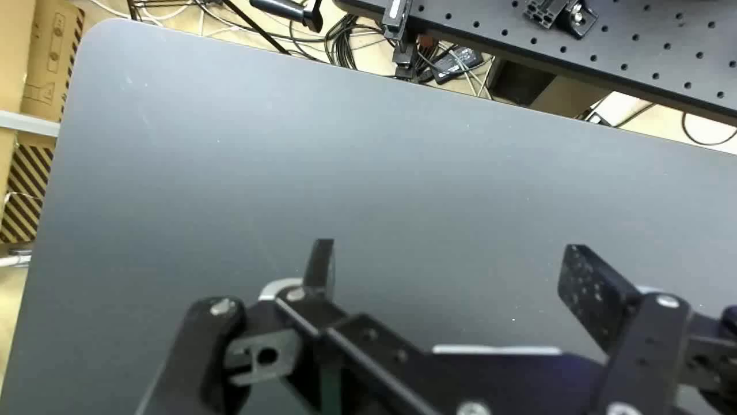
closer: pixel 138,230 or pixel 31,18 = pixel 138,230
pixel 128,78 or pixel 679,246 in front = pixel 679,246
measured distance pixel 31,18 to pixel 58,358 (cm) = 115
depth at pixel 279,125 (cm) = 48
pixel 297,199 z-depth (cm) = 48
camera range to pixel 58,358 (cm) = 53
